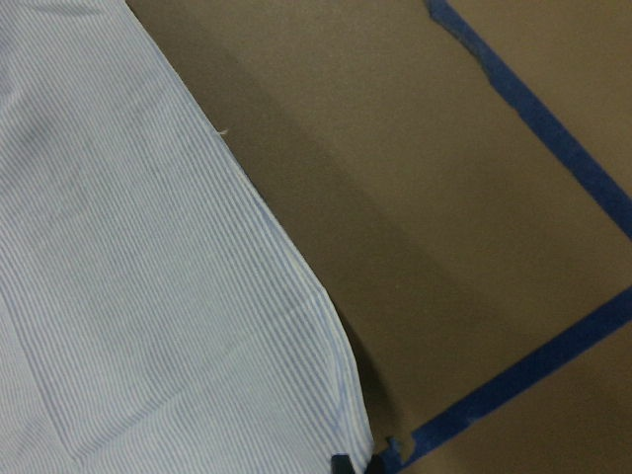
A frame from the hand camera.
> Which of these two is further from the camera: the spot at pixel (x=518, y=330), the spot at pixel (x=267, y=240)?
The spot at pixel (x=267, y=240).
> What's the z-distance of the spot at pixel (x=304, y=242) from the camera in cm?
21.0 centimetres.
> If I'm looking through this camera, how far away is the spot at pixel (x=613, y=444) in cm?
16.9 centimetres.
> Estimate the distance between the camera and the spot at pixel (x=452, y=313). Use cm.
18.9 centimetres.
> Depth estimate for the spot at pixel (x=373, y=133), please. Use cm.
20.7 centimetres.
> Can you estimate how far the spot at pixel (x=267, y=240) is from the spot at pixel (x=613, y=444) in cm?
16.0 centimetres.
